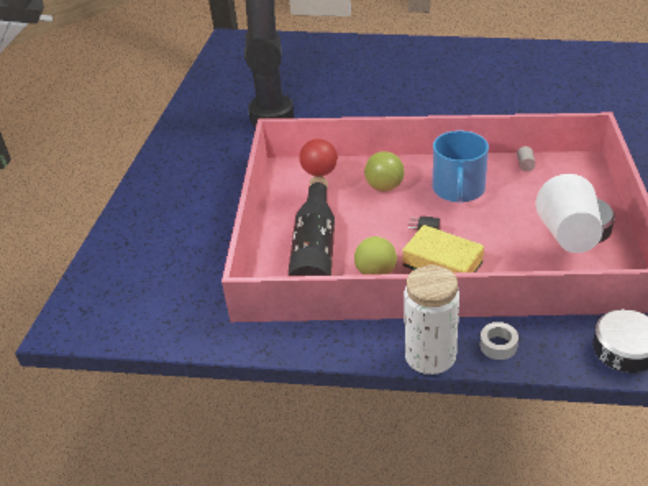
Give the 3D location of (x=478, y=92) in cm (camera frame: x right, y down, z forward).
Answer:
(30.1, -29.4, 151.9)

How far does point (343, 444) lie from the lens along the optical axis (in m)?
1.892

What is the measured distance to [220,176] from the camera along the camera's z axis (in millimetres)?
1358

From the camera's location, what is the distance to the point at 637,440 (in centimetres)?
182.2

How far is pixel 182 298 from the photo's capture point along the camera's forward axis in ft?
3.728

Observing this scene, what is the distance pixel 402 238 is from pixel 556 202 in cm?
24.7

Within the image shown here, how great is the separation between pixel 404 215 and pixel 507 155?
9.69 inches

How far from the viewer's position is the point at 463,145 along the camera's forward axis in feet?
4.203

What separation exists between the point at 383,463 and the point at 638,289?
3.221 feet

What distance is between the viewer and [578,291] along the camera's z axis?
1023mm

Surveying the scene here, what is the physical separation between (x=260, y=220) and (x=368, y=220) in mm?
170

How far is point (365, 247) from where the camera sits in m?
1.100

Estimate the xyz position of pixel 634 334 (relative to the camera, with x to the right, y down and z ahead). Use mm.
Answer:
(393, 116, 970)

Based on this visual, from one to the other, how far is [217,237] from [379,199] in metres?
0.263

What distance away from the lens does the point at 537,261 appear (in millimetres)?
1133

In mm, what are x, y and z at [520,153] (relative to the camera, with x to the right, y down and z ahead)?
(332, -151, 1307)

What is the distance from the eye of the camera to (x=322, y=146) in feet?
4.001

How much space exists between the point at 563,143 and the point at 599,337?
1.532 ft
